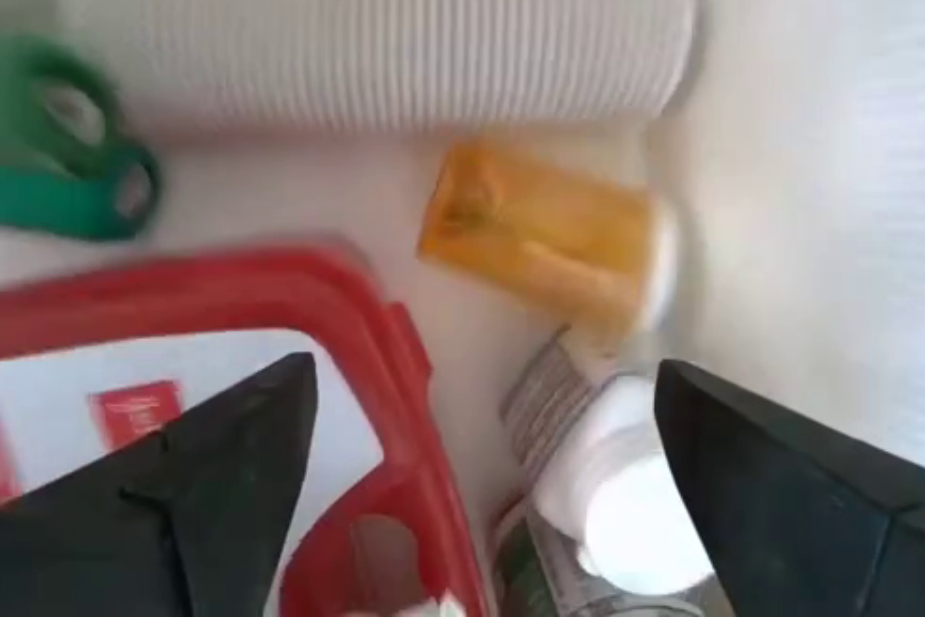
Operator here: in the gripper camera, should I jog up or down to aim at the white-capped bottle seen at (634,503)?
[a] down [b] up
[a] down
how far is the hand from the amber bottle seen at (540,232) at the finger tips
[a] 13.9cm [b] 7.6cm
[b] 7.6cm
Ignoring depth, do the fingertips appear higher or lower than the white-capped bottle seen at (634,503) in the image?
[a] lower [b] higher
[b] higher
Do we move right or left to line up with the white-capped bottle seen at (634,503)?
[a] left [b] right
[b] right
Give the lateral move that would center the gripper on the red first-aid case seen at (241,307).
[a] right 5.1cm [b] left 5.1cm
[b] left 5.1cm
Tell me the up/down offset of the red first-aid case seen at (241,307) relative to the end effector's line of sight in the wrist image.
Up 0.8cm.
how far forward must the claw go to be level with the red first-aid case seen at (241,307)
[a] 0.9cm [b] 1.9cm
[b] 1.9cm
